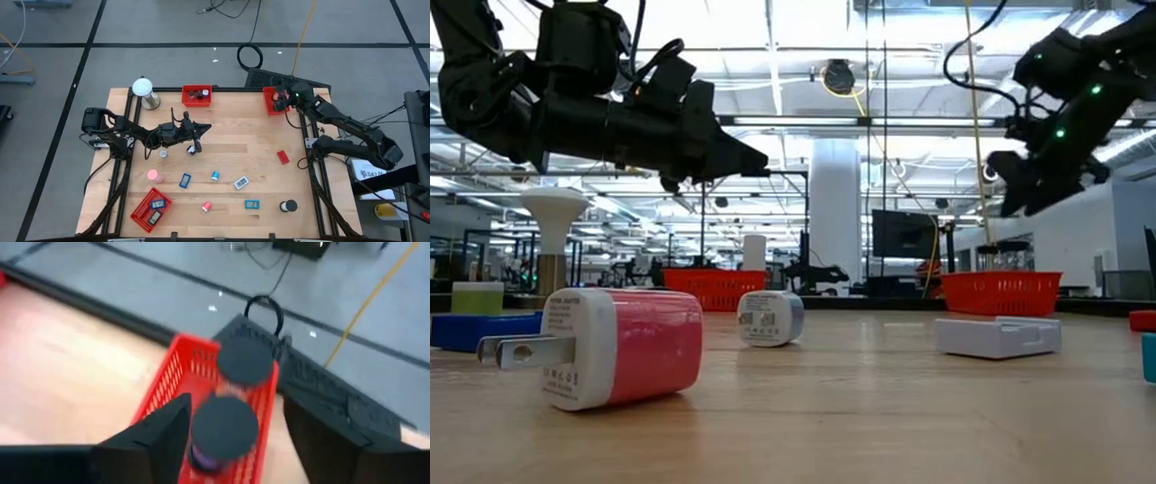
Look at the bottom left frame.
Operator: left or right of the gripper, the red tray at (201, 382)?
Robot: left
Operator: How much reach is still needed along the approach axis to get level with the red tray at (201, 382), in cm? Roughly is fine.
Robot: 14
